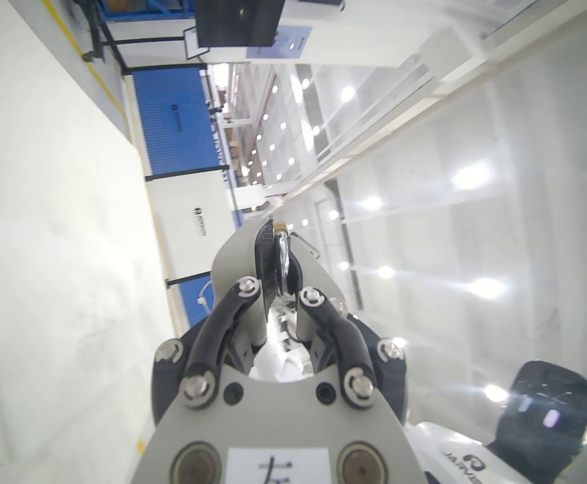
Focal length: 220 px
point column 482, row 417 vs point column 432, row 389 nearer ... Point column 482, row 417.
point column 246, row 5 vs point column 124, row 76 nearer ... Point column 246, row 5.
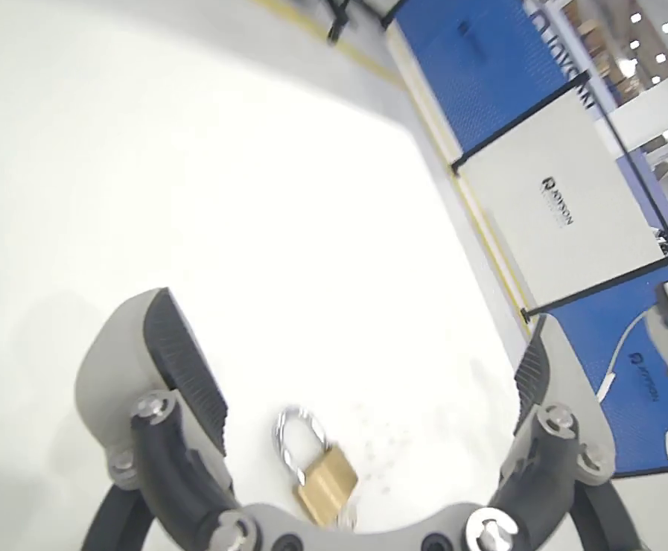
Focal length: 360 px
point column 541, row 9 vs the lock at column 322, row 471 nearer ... The lock at column 322, row 471.
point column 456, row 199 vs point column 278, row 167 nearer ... Point column 278, row 167.
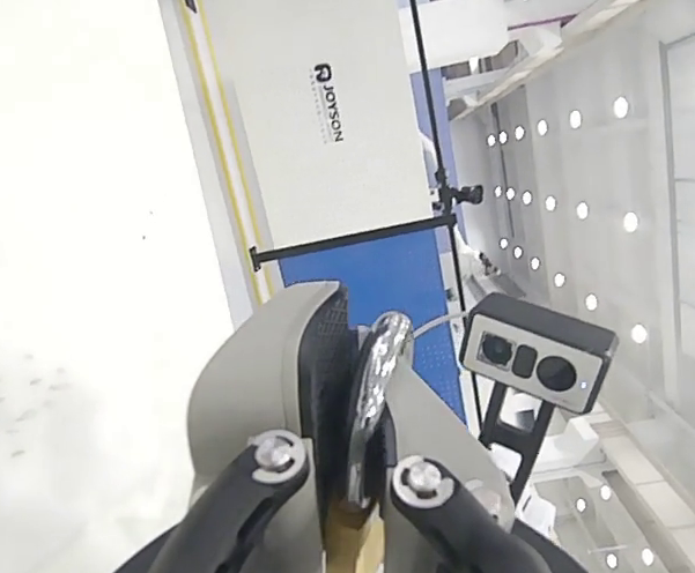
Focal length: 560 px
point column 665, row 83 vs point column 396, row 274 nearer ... Point column 396, row 274.
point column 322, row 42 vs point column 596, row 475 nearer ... Point column 322, row 42.
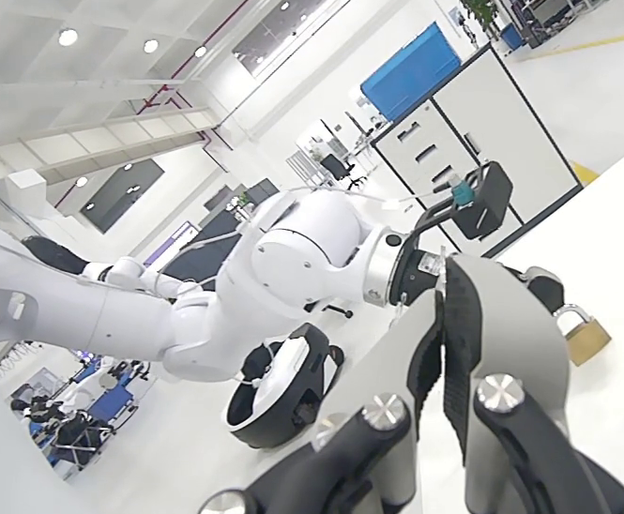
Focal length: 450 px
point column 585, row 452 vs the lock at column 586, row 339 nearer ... Point column 585, row 452.
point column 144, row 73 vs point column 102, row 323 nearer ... Point column 102, row 323.
